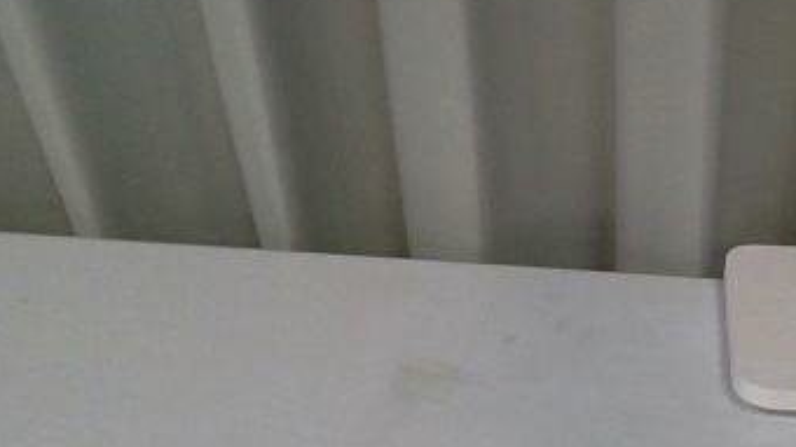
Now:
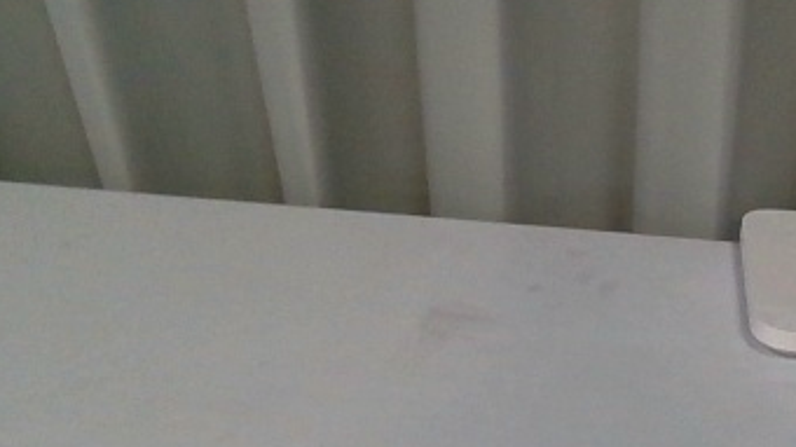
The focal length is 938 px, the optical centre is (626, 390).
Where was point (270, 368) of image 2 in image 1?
[233, 439]
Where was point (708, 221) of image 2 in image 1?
[693, 254]
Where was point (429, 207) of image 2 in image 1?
[406, 246]
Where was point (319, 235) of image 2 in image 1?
[289, 281]
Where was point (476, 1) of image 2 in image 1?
[443, 36]
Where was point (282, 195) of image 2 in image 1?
[255, 236]
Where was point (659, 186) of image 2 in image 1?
[640, 220]
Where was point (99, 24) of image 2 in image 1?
[55, 66]
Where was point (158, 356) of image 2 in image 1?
[117, 429]
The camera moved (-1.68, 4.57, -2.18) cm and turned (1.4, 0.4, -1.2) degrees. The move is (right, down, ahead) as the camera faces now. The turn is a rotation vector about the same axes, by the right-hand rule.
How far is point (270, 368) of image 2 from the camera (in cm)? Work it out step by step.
In image 1: (233, 439)
Lens distortion: small
With the camera's turn undone = (233, 439) rotated by (-1.4, -0.4, 1.2) degrees = (224, 454)
Shift in y = 454 - 368 = 86 px
Pixels from centre = 454 - 390 = 64 px
Depth = (focal length · move down - pixels from centre · move ahead) / shift = (938 · 4.57 - 64 · (-2.18)) / 86 = (4286.66 - (-139.52)) / 86 = 4426.18 / 86 = 51.5 cm
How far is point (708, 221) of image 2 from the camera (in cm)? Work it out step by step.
In image 1: (693, 254)
Lens distortion: small
With the camera's turn undone = (693, 254) rotated by (-1.4, -0.4, 1.2) degrees = (689, 279)
Shift in y = 279 - 221 = 58 px
Pixels from centre = 279 - 390 = -111 px
Depth = (focal length · move down - pixels from centre · move ahead) / shift = (938 · 4.57 - (-111) · (-2.18)) / 58 = (4286.66 - 241.98) / 58 = 4044.68 / 58 = 69.7 cm
